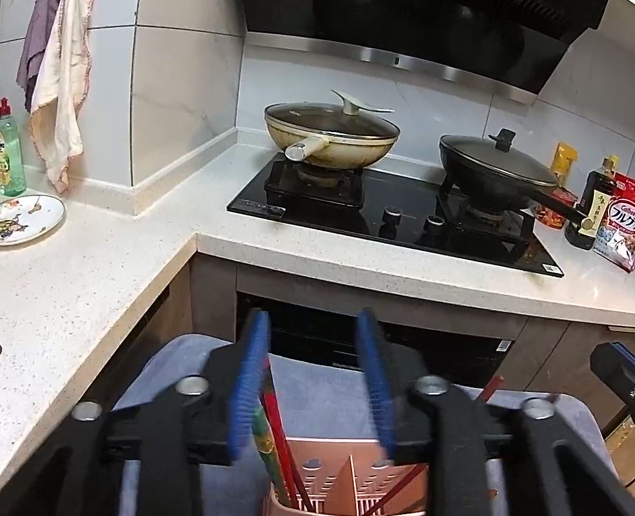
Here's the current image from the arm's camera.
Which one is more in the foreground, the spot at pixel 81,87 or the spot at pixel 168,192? spot at pixel 81,87
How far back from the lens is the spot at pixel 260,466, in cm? 34.6
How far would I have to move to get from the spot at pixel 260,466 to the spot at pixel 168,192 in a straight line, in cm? 59.5
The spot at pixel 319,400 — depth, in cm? 43.9
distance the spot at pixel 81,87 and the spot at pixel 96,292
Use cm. 38.3
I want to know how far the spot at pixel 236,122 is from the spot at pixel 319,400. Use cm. 94.5
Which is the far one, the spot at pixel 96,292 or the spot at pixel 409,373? spot at pixel 96,292
